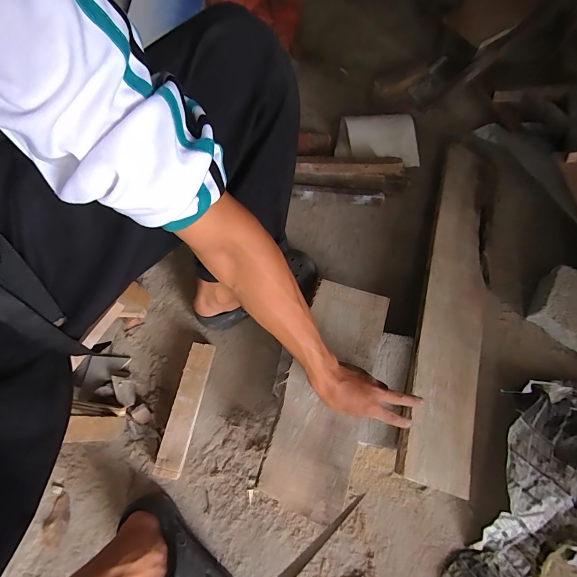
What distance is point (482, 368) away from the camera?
62.6cm

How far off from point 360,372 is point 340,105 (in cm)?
78.9

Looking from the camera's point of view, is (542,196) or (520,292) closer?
(520,292)

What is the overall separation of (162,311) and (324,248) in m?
0.40

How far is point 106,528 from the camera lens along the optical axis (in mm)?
568

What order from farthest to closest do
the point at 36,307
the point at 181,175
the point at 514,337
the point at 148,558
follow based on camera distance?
the point at 514,337 > the point at 148,558 > the point at 36,307 > the point at 181,175

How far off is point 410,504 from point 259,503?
267 mm

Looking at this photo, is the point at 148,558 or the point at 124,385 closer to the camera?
the point at 148,558

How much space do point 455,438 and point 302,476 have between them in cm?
27.8

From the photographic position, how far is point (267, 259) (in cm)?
33.2

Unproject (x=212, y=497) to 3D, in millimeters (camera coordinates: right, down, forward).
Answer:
(-138, 379, 573)

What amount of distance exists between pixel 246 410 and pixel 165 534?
224 mm

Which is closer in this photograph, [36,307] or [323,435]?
[36,307]

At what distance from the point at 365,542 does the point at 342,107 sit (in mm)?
1022

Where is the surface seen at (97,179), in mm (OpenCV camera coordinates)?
(-126, -72, 209)

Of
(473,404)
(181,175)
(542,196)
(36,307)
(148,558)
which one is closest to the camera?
(181,175)

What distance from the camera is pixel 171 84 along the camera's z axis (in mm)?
218

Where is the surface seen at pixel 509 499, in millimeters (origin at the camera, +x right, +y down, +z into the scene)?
(356, 339, 507)

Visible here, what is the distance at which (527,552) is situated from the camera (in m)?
0.51

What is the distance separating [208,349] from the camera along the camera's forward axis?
0.64m

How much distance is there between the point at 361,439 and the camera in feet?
1.78

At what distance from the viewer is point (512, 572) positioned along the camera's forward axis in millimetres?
508

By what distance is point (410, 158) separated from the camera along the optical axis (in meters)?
0.85
